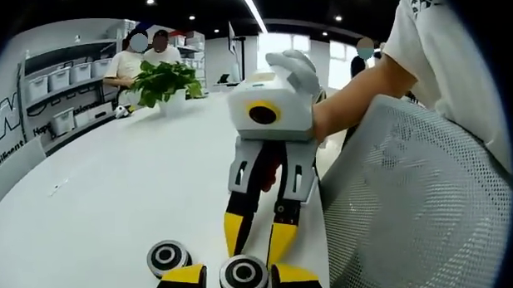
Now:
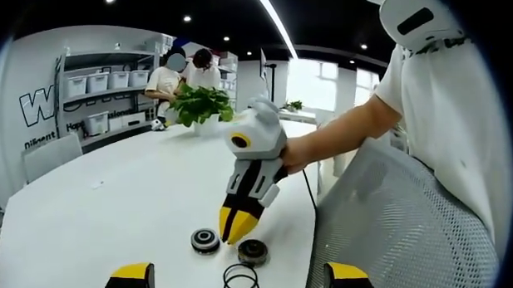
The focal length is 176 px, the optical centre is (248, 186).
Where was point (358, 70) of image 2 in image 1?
[332, 42]
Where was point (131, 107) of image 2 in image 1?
[97, 99]
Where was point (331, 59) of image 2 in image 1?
[303, 32]
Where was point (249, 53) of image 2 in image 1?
[216, 31]
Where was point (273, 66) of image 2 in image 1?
[242, 40]
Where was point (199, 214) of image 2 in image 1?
[161, 215]
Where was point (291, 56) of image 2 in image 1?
[260, 31]
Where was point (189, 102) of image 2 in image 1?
[151, 79]
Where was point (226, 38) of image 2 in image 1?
[192, 17]
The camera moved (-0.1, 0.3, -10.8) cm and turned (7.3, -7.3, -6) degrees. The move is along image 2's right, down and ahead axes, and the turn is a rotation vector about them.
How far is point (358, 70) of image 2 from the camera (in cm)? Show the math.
In image 1: (332, 42)
Lens distortion: too large to triangulate
Estimated depth ≈ 351.0 cm
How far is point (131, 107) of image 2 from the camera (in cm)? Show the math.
In image 1: (97, 99)
Lens distortion: too large to triangulate
Estimated depth ≈ 219.7 cm
